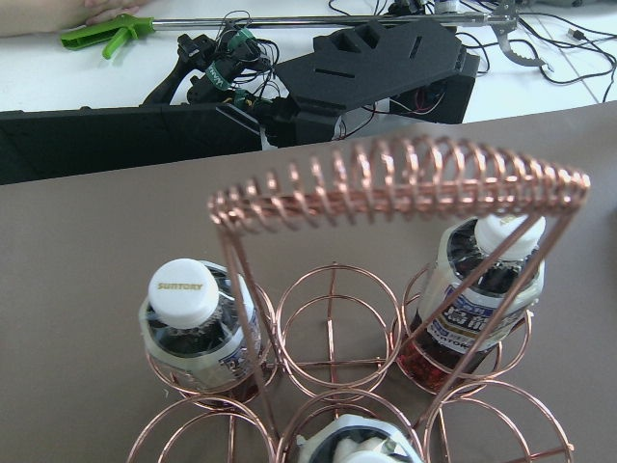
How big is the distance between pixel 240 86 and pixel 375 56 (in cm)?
22.3

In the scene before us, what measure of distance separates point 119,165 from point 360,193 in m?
0.530

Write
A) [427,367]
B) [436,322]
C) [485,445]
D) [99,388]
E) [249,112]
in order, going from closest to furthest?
[436,322], [427,367], [485,445], [99,388], [249,112]

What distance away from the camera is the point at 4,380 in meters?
0.396

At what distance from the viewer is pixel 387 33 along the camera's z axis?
2.021 ft

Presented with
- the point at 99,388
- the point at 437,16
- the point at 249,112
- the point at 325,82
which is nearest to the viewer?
the point at 99,388

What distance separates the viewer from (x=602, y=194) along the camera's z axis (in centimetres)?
49.8

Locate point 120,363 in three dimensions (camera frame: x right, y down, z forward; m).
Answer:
(-0.170, 0.116, 0.405)

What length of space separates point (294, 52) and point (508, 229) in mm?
625

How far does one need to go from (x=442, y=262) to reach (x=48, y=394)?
353mm

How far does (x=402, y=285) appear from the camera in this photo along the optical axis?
1.449 feet

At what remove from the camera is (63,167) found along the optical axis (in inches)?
22.12

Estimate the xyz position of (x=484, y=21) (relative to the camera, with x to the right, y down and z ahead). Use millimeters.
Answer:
(282, -341, 718)

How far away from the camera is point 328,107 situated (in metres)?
0.535

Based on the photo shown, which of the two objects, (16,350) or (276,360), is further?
(16,350)

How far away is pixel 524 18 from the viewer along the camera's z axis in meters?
0.834

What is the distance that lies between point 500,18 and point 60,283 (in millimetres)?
725

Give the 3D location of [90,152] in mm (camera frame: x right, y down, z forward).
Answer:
(-266, -99, 544)

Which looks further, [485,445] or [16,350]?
[16,350]

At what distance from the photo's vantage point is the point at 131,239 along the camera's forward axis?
1.542 feet

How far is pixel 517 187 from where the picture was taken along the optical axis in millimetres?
106

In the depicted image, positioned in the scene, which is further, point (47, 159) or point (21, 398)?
point (47, 159)

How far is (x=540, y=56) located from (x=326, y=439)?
2.633 ft
